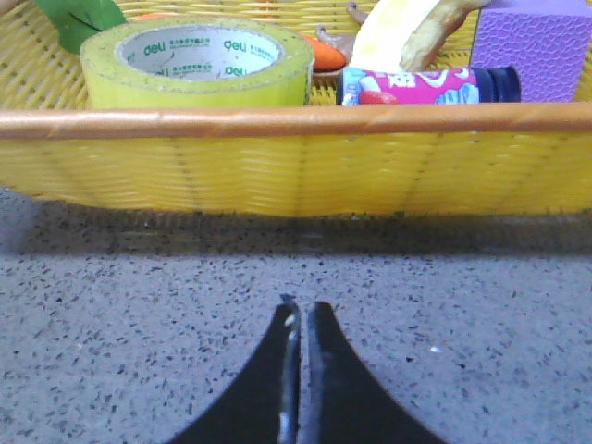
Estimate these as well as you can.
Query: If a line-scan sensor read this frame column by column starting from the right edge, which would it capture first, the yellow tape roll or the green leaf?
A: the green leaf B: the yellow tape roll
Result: B: the yellow tape roll
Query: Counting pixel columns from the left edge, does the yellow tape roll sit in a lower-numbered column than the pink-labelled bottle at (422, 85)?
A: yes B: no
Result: A: yes
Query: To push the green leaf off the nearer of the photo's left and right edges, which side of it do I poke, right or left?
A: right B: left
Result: A: right
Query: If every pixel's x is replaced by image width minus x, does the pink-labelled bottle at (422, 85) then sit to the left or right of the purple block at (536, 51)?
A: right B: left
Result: A: right
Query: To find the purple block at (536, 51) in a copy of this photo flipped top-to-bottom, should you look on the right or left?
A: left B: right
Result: B: right
